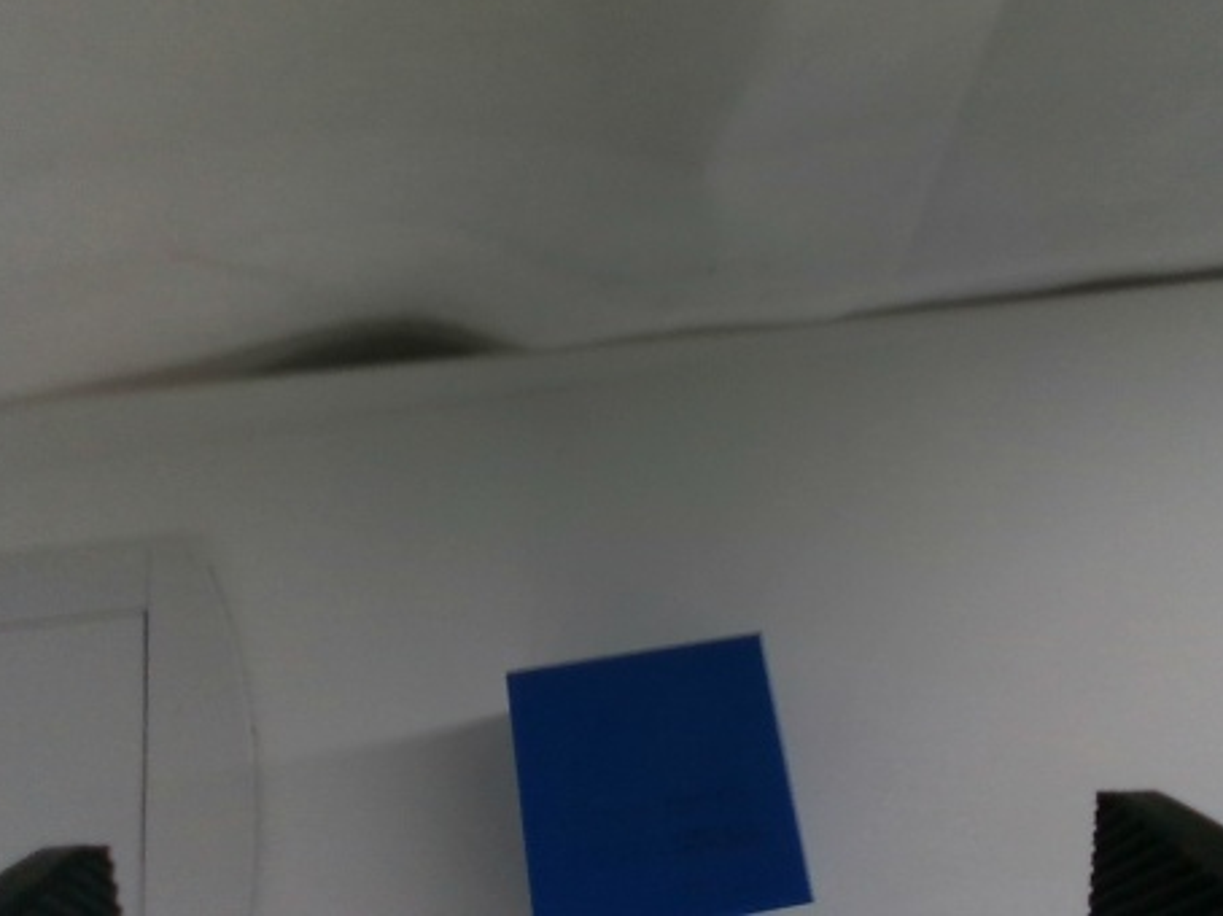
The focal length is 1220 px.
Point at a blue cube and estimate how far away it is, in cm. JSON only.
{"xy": [647, 739], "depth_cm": 24.6}
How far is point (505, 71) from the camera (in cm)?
19.8
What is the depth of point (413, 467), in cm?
28.3
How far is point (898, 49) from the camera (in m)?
0.207
